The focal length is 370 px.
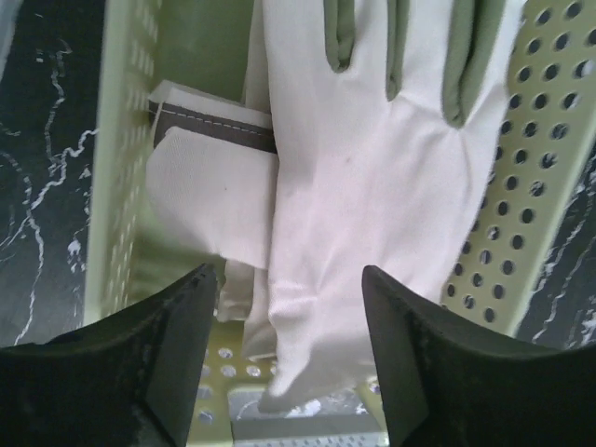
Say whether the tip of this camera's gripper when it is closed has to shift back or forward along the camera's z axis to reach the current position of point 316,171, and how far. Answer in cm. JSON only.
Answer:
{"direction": "forward", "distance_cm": 2.3}

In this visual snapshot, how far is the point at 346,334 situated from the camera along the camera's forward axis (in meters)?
0.214

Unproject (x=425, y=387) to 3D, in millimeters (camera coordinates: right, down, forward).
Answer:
(30, 36, 81)

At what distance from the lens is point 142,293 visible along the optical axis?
21.6 centimetres

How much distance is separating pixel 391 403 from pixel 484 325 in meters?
0.129

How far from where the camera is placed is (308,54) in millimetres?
156

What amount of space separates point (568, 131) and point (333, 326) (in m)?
0.155

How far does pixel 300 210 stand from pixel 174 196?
0.056 meters

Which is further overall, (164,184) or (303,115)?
(303,115)

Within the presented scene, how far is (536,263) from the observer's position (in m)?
0.187

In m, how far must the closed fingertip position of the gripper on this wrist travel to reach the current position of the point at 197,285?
0.041

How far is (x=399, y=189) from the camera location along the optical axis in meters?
0.193

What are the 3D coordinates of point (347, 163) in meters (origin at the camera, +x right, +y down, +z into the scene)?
(0.028, -0.031, 0.181)

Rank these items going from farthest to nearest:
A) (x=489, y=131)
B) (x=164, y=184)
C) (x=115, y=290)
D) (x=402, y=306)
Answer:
(x=489, y=131) > (x=115, y=290) > (x=164, y=184) > (x=402, y=306)

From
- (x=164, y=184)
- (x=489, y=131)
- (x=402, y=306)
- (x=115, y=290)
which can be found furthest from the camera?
(x=489, y=131)

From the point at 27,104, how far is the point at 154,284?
11.3cm

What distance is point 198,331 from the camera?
12.3 centimetres

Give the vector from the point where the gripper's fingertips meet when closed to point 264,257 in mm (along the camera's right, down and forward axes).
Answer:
(-11, -5, 17)

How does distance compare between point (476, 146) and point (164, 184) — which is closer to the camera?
point (164, 184)

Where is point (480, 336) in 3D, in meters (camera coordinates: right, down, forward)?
(0.040, 0.023, 0.076)

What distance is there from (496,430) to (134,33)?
0.472 ft

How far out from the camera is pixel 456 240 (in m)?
0.209

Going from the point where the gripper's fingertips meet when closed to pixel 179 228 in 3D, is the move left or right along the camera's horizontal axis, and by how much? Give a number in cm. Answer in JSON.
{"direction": "left", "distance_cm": 4.3}

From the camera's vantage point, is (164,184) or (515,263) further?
(515,263)

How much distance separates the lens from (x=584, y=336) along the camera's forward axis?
13.82 inches

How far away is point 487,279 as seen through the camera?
0.210 meters

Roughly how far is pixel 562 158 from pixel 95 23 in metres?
0.237
